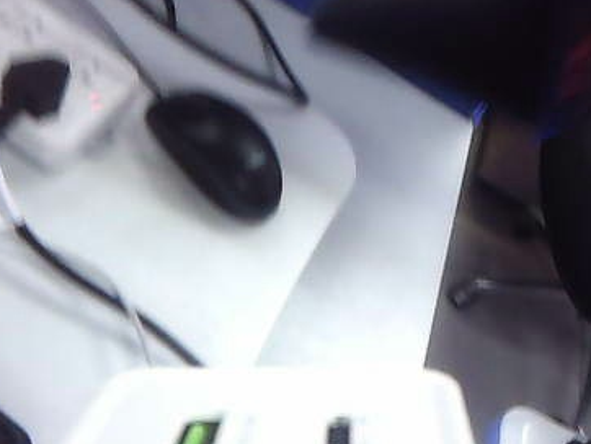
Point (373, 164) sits 67.3 centimetres from the camera.
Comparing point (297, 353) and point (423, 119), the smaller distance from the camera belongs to point (297, 353).
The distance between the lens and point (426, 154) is 71.7 centimetres.
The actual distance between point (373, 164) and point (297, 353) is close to 22.2 centimetres.
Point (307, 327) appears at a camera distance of 53.7 centimetres.
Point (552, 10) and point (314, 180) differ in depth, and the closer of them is point (552, 10).
